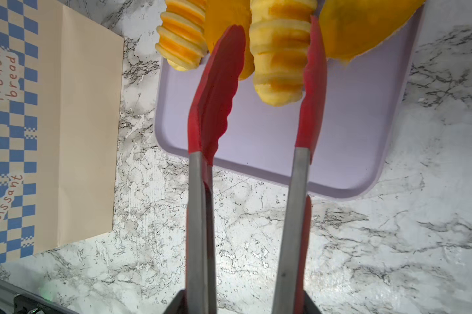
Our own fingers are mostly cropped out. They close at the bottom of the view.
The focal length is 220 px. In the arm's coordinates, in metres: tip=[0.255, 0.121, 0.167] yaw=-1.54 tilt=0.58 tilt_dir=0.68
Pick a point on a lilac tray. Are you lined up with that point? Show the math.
Lilac tray: pixel (366, 85)
Where the gripper would land: (245, 304)
Gap right in the image: about 0.064 m
Gap up in the image: about 0.134 m
Image right, in the arm's axes = (cos(yaw), sin(yaw)) = (cos(-1.54), sin(-1.54)) = (0.031, -1.000)
Image up, in the arm's axes = (-sin(yaw), cos(yaw)) = (1.000, 0.031)
Move = gap right * image right + gap up * image up = 0.064 * (0.031, -1.000) + 0.134 * (1.000, 0.031) = (0.136, -0.060) m
Goal = tip + move = (0.255, 0.121) + (0.136, -0.060) = (0.391, 0.061) m
Length of the move = sqrt(0.136^2 + (-0.060)^2) = 0.149 m
Lined up (within 0.02 m)? 0.149 >= 0.02, so no
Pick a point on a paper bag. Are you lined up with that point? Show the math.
Paper bag: pixel (30, 61)
Where the gripper would land: (245, 304)
Gap right in the image: about -0.259 m
Gap up in the image: about 0.164 m
Image right, in the arm's axes = (cos(yaw), sin(yaw)) = (cos(-1.54), sin(-1.54)) = (0.031, -1.000)
Image up, in the arm's axes = (-sin(yaw), cos(yaw)) = (1.000, 0.031)
Move = gap right * image right + gap up * image up = -0.259 * (0.031, -1.000) + 0.164 * (1.000, 0.031) = (0.156, 0.264) m
Goal = tip + move = (0.255, 0.121) + (0.156, 0.264) = (0.411, 0.385) m
Length of the move = sqrt(0.156^2 + 0.264^2) = 0.307 m
Lined up (within 0.02 m)? 0.307 >= 0.02, so no
